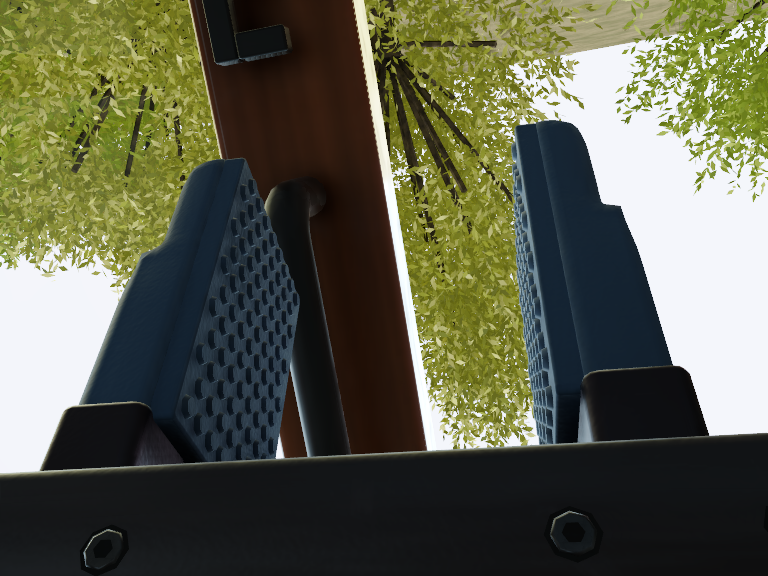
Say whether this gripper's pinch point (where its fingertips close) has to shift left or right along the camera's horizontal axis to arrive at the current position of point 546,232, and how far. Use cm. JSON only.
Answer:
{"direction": "right", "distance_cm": 2.0}

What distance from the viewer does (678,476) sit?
62 millimetres

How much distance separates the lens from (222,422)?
98mm

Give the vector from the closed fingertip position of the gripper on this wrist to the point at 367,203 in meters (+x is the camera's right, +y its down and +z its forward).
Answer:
(-0.008, -0.017, 0.113)

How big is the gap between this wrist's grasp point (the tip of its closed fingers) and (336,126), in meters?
0.119

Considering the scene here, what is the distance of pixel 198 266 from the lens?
0.337 ft

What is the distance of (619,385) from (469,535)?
2.5cm

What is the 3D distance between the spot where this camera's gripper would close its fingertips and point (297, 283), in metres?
0.084

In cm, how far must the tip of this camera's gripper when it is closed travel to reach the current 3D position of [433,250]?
377.1

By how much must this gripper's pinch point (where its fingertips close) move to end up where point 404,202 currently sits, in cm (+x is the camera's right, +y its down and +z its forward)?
(15.1, -62.4, 511.5)

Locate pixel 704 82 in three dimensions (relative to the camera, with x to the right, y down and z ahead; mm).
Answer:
(1720, -1103, 3785)

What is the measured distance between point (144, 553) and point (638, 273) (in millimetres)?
64

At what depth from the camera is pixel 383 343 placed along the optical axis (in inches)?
10.01

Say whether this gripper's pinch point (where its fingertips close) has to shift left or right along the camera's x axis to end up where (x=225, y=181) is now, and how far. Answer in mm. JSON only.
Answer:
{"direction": "left", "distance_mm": 28}

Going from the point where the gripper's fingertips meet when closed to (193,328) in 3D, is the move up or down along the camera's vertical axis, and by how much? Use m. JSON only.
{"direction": "down", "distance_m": 0.017}

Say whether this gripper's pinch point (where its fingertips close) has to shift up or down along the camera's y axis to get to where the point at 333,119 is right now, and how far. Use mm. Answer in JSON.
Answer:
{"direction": "up", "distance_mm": 45}

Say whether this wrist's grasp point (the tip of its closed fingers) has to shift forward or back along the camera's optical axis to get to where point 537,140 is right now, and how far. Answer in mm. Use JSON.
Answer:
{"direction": "back", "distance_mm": 21}

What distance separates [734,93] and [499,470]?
4.378 meters

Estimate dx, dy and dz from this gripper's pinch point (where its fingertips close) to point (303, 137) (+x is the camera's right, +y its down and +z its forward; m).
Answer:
(-0.029, -0.040, 0.111)

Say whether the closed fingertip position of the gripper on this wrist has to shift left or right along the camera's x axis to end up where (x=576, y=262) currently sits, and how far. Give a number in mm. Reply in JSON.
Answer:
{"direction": "right", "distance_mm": 23}
